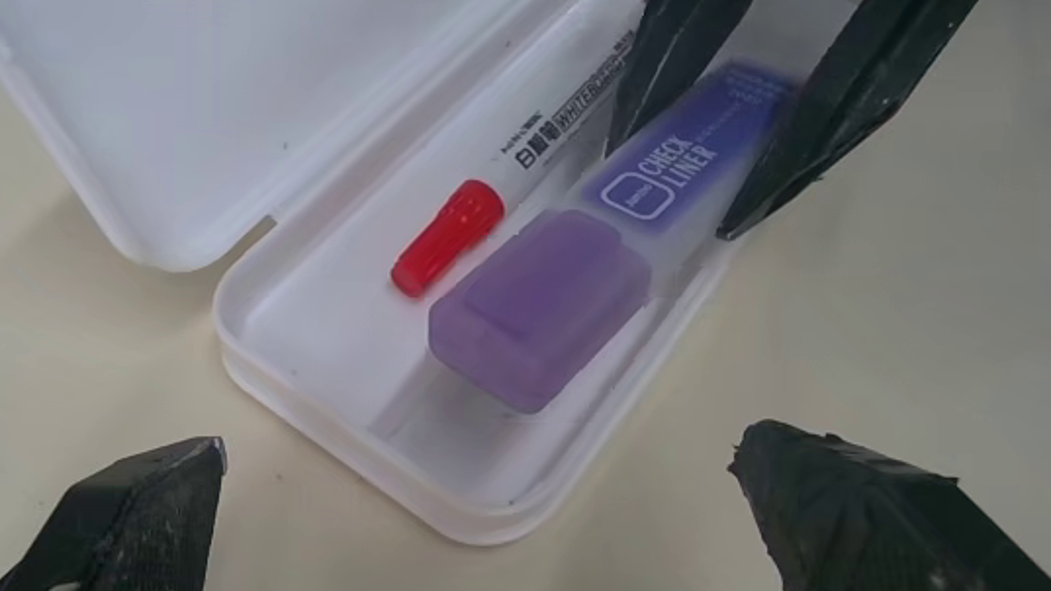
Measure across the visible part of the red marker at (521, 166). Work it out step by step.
Actual size ~ 1.3 cm
Edge pixels: (502, 147), (537, 182)
Size in pixels = sqrt((537 - 502)**2 + (182 - 147)**2) = 49 px
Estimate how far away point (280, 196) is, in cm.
18.2
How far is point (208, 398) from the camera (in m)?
0.178
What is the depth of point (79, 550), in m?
0.068
